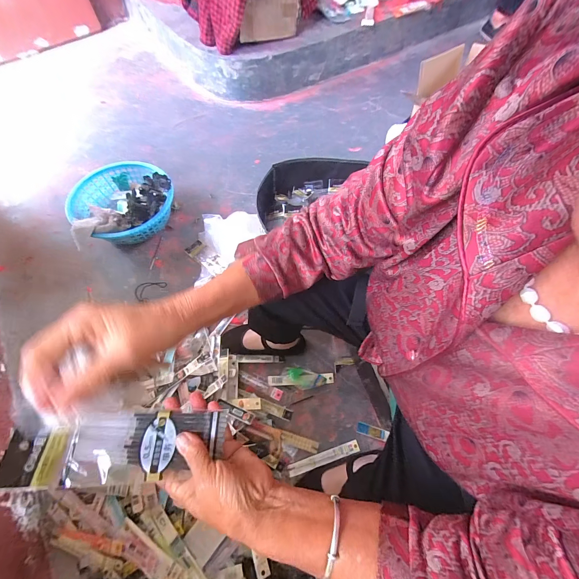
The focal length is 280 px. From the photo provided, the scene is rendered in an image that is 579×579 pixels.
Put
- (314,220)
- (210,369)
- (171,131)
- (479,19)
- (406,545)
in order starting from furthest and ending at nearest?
(479,19), (171,131), (210,369), (314,220), (406,545)

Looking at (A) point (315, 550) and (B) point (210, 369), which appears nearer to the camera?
(A) point (315, 550)

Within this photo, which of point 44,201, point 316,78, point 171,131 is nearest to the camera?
point 44,201

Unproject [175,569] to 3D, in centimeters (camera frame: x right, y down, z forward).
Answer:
(-22.8, 56.1, 55.3)

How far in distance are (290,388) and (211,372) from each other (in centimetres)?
21.5

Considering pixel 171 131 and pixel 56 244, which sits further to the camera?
pixel 171 131

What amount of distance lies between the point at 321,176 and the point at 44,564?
47.40 inches

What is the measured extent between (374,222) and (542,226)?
13.9 centimetres

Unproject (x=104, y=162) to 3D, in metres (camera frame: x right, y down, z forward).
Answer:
(-0.785, -0.539, 1.169)

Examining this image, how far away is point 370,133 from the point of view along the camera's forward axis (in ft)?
4.197

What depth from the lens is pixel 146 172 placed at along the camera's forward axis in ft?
3.319

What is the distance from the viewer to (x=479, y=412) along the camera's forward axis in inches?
7.76

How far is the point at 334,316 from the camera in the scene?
424mm

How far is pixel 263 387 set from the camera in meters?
0.749

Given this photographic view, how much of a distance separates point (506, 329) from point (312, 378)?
63.2 cm

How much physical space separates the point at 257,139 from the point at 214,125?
226mm

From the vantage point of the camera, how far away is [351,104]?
1390 mm

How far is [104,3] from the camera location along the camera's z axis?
1609 mm

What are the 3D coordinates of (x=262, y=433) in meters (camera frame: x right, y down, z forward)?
(-0.067, 0.357, 0.685)

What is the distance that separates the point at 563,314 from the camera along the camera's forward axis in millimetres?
152

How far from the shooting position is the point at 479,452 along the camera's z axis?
0.721 feet

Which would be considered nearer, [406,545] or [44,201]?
[406,545]

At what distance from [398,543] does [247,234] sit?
87.3 centimetres
